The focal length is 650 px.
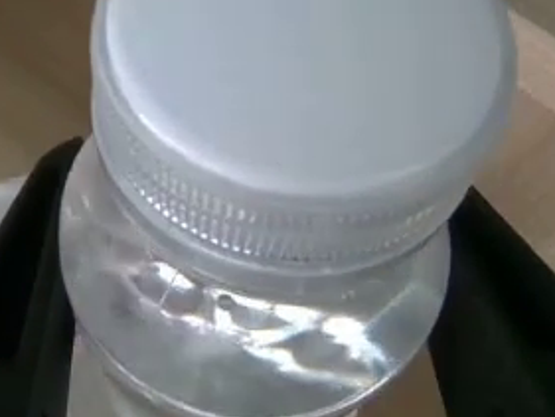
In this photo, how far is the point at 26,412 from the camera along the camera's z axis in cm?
7.1

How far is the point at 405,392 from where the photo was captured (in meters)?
0.445

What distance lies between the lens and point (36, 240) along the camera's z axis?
0.093m

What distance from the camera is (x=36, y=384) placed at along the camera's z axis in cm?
7.6

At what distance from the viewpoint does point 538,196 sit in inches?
18.60

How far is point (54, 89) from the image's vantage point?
0.484 m

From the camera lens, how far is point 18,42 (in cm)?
49.6

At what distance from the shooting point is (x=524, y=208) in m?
0.485
